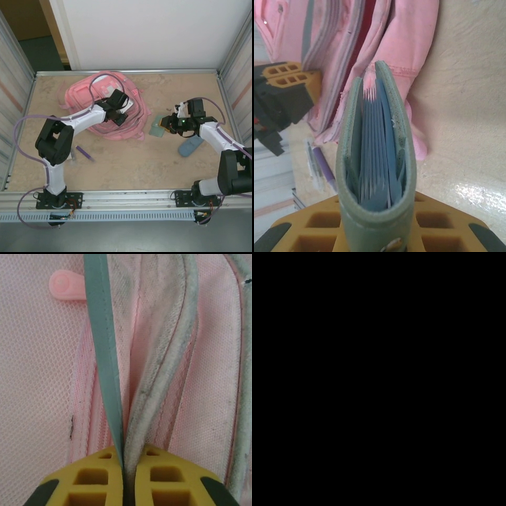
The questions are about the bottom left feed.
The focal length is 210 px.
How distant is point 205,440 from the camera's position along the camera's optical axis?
95 mm

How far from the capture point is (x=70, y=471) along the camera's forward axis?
68 millimetres

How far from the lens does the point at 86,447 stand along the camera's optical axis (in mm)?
93

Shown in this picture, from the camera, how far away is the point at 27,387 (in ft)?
0.319

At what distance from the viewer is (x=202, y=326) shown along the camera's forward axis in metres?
0.107

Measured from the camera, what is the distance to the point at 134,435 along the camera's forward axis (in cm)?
7.7

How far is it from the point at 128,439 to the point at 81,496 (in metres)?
0.025

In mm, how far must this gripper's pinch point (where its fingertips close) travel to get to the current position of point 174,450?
21

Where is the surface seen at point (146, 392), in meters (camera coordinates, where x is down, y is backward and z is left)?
(0.005, -0.079, -0.008)

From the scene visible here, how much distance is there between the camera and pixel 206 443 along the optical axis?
94mm

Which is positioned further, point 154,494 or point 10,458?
point 10,458

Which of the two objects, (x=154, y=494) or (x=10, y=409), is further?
(x=10, y=409)

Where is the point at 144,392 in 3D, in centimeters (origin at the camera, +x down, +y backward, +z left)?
(0.5, -8.0, -0.7)

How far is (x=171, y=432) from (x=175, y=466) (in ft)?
0.091

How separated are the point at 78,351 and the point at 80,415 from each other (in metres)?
0.029

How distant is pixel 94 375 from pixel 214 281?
0.082 m

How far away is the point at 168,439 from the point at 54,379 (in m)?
0.061

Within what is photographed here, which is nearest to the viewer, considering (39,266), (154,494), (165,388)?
(154,494)

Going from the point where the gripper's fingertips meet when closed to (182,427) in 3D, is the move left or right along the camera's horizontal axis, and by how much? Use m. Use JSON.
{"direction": "right", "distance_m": 0.025}

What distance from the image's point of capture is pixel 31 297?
0.330 ft

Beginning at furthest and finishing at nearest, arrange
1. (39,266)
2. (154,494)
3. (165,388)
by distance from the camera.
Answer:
(39,266)
(165,388)
(154,494)

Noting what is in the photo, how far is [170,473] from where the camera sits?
72 mm

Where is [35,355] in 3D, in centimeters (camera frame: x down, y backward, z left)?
(-1.2, -9.8, 4.3)

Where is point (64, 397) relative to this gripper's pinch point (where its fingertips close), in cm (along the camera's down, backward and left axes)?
(-2.6, -0.2, 3.0)

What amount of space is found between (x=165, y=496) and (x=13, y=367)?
0.086 m

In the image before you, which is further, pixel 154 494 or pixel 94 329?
pixel 94 329
